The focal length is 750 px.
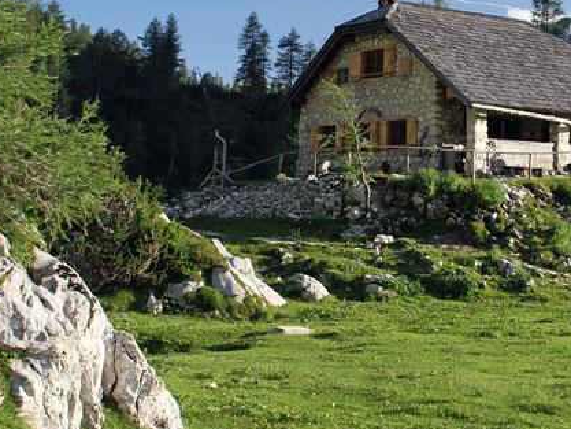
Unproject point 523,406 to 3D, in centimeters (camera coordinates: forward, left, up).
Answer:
(1246, -390, -312)

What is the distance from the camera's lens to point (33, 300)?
10808 mm

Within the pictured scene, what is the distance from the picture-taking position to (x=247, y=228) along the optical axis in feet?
97.5

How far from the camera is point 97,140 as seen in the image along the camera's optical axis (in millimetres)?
13232

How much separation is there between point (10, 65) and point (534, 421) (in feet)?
32.9

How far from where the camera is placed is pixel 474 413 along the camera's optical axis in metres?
12.1

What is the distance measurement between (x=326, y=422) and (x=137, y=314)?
9798 millimetres

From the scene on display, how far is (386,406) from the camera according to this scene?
12.8 meters

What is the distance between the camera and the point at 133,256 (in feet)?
70.9

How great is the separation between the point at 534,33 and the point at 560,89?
6.92 metres

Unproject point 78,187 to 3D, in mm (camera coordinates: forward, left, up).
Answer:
(12811, 3533, 478)

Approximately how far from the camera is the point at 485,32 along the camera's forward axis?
3988 cm

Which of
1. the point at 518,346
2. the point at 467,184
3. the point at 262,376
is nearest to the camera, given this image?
the point at 262,376

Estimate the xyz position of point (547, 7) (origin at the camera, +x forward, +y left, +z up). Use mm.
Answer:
(71298, -25466, 20128)

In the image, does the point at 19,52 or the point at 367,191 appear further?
the point at 367,191

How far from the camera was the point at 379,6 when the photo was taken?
3838 cm

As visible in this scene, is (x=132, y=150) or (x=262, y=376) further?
(x=132, y=150)

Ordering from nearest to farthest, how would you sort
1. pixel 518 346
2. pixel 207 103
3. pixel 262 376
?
pixel 262 376 < pixel 518 346 < pixel 207 103

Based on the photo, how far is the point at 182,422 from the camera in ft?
38.6

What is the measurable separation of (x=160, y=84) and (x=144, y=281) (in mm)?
55248

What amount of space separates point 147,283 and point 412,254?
31.0 ft

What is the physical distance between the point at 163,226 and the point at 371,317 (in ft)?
22.1
